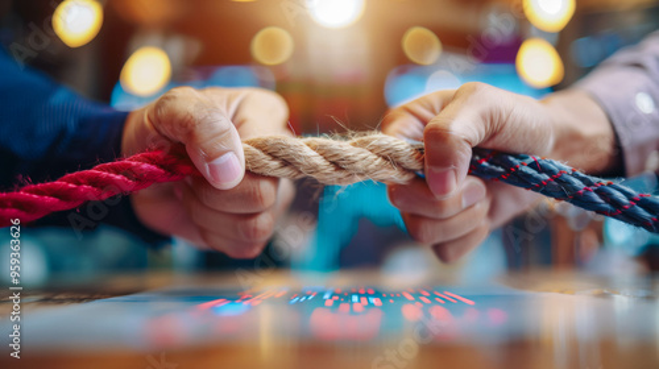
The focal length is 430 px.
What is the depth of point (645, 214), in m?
0.38
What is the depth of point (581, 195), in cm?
37.9
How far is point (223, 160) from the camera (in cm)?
35.7
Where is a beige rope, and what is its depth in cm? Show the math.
Location: (334, 158)
Edge pixels: (245, 156), (422, 161)
Size in pixels = sqrt((422 - 245)^2 + (161 - 156)^2) = 177 px
True size ≈ 16.0 cm
Distance from the camera = focal length * true size / size in pixels = 430 * 16.0 / 177 = 38.9 cm
